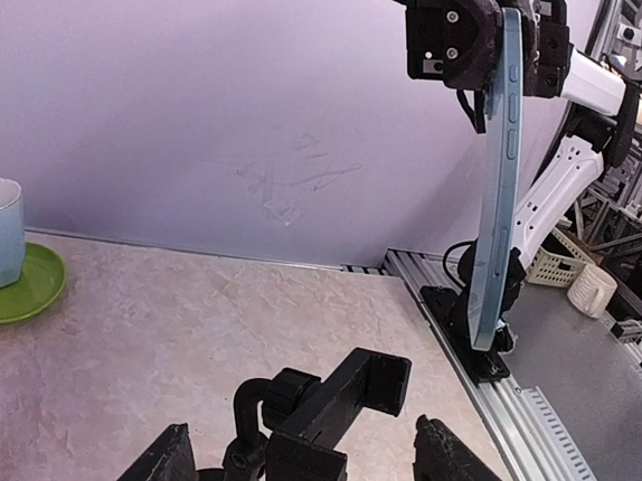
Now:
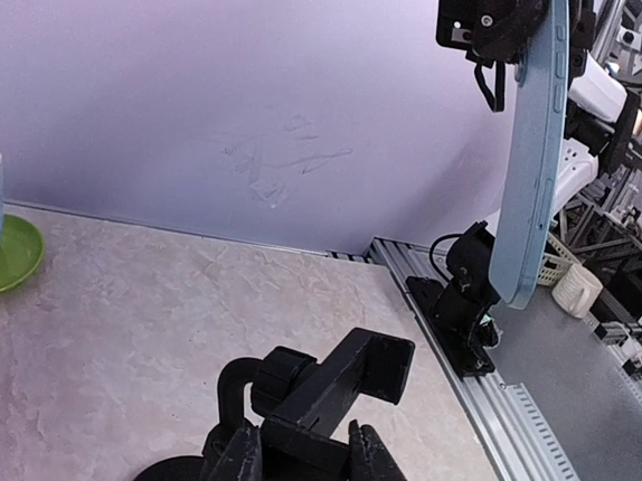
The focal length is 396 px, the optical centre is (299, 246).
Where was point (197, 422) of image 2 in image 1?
[219, 436]
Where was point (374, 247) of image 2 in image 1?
[388, 259]
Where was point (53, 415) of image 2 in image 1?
[81, 433]
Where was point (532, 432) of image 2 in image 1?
[549, 434]
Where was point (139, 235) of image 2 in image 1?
[157, 258]
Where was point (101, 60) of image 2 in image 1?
[112, 90]
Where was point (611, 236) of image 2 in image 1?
[627, 231]
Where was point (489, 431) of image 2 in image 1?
[505, 435]
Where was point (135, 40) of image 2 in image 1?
[144, 69]
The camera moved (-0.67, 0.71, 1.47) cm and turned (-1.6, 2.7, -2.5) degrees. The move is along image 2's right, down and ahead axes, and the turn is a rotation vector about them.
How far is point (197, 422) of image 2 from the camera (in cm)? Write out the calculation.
Same point in image 1: (219, 436)
Lens distortion: too large to triangulate
Depth ≈ 30.8 cm
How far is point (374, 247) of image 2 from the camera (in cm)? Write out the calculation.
Same point in image 1: (388, 259)
Lens distortion: small
Corrected for the turn = (388, 259) rotated by (1.6, -2.7, 2.5) degrees = (368, 251)
Shift in x = 368 − 374 = -6 px, too small to triangulate
Depth ≈ 70.5 cm
